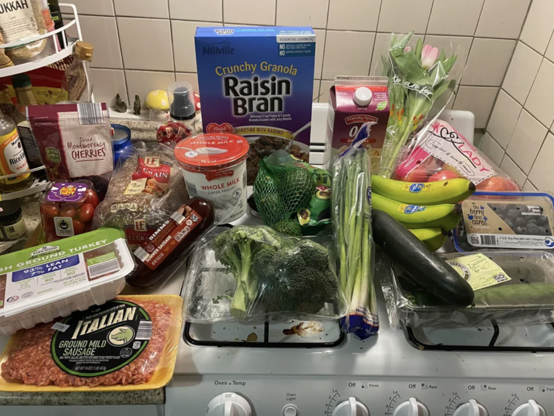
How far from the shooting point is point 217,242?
669mm

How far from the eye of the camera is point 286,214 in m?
0.75

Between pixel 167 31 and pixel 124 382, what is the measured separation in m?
0.80

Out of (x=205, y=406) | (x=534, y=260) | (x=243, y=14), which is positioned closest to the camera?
(x=205, y=406)

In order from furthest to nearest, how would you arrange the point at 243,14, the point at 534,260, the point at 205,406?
the point at 243,14, the point at 534,260, the point at 205,406

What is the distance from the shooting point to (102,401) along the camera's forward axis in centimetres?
56

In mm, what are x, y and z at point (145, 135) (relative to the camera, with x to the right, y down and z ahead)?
(-327, -181, 1032)

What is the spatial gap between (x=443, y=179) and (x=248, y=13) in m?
0.59

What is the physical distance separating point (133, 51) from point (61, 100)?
0.24 m

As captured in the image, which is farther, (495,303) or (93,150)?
(93,150)

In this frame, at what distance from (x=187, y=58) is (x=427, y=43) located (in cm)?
61

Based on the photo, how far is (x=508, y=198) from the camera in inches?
31.8

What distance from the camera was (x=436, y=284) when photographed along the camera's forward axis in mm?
593

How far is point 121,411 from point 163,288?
0.63 ft

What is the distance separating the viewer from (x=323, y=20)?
100 cm

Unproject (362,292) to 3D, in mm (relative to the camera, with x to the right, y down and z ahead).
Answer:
(128, 127, 627)

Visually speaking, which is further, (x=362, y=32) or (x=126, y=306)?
(x=362, y=32)

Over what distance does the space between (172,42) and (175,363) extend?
30.4 inches

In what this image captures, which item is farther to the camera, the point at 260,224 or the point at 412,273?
the point at 260,224

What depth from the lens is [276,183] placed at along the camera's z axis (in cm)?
76

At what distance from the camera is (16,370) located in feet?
1.82

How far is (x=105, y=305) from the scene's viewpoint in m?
0.63

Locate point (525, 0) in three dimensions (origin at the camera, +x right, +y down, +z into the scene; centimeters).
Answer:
(58, -49, 98)
